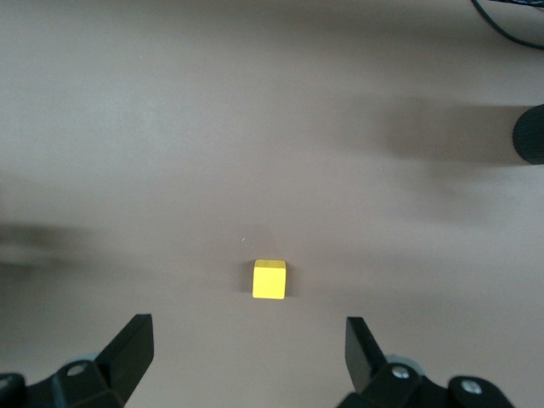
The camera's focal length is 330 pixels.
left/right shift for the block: 0.7 cm right
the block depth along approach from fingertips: 33.4 cm
